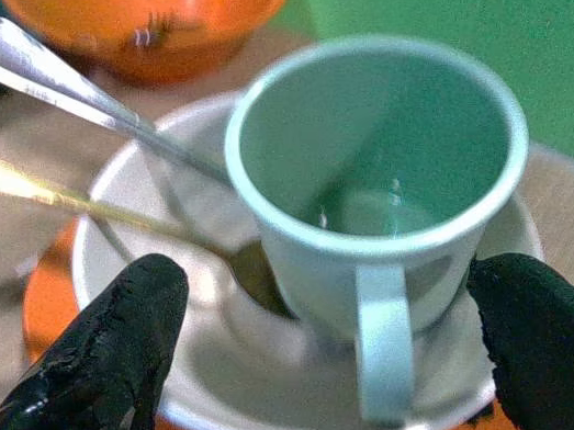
Q: How far is the spot at (271, 129) from me, looking through this camera? (Unit: inches)
A: 5.9 inches
Q: From the camera's viewpoint, is the spot at (237, 361) closer in than the mug handle? (Y/N)
It may not be in the frame, in which case answer "can't see it".
A: N
Q: What's the camera depth reading for the spot at (369, 260)? (Unit: inches)
A: 4.3 inches
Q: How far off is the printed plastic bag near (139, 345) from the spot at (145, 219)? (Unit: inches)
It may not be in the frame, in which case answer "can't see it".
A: can't see it
